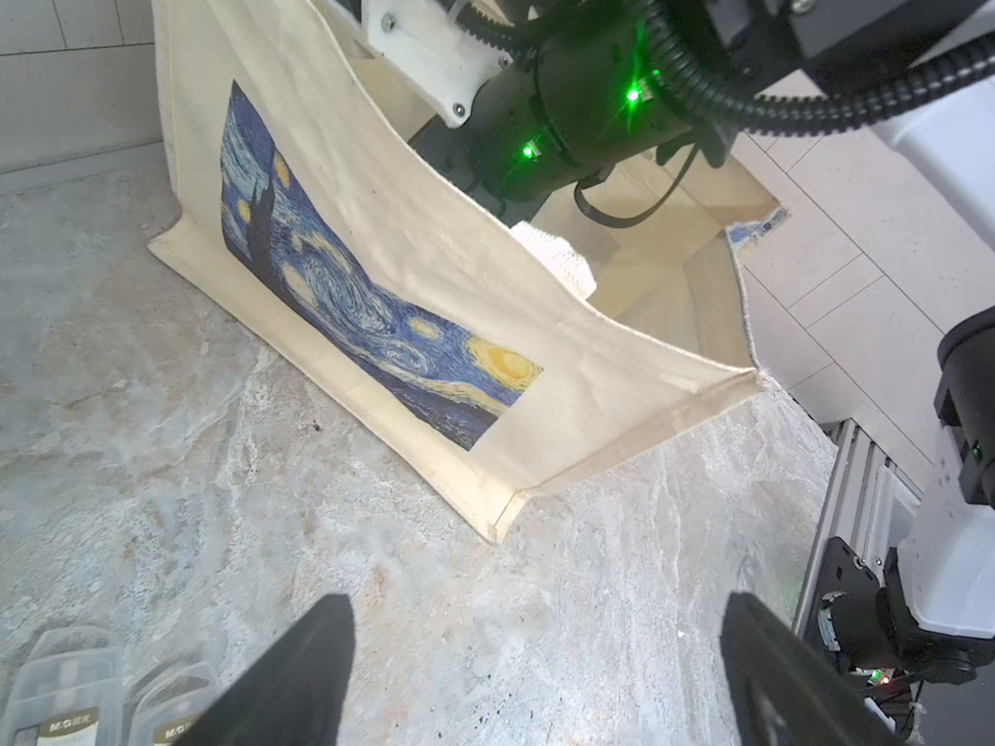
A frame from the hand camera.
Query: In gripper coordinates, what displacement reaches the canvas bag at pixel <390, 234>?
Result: 66 millimetres to the left, 27 millimetres up, 145 millimetres forward
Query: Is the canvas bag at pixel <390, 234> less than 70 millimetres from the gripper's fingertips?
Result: No
